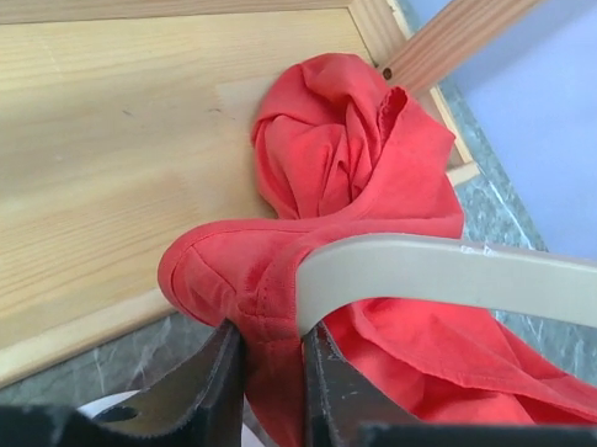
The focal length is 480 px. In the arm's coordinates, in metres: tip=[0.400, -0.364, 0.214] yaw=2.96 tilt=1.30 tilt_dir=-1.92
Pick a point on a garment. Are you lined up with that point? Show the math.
Garment: pixel (352, 155)
Where the gripper would land if lowered vertically: (278, 327)
Gap right in the image ≈ 0.104 m
Gap up in the image ≈ 0.154 m
Image right, in the arm's axes = (cos(yaw), sin(yaw)) = (cos(2.96), sin(2.96)) = (-0.984, 0.181)
Image up, in the arm's axes = (-sin(yaw), cos(yaw)) = (-0.181, -0.984)
Move = gap right × image right + gap up × image up = 0.104 × (-0.984, 0.181) + 0.154 × (-0.181, -0.984) = (-0.130, -0.133) m
New position = tip + move = (0.400, -0.364) + (-0.130, -0.133) = (0.270, -0.497) m
Length of the move = √((-0.130)² + (-0.133)²) = 0.186 m
Lined up (within 0.02 m)? 0.186 ≥ 0.02, so no
